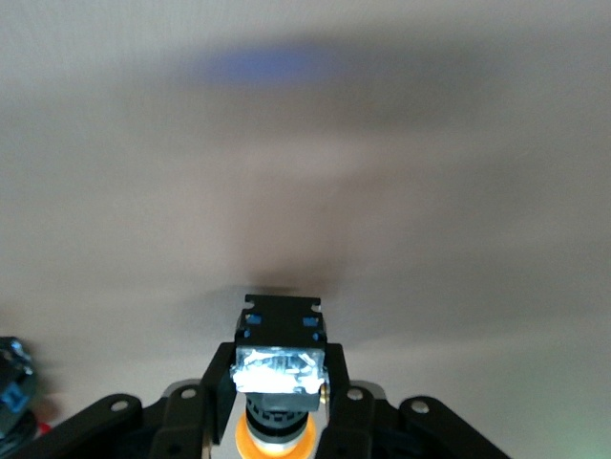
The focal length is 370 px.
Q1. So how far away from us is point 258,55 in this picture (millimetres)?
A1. 122

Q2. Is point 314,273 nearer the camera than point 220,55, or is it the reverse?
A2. point 220,55

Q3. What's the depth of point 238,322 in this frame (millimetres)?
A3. 146

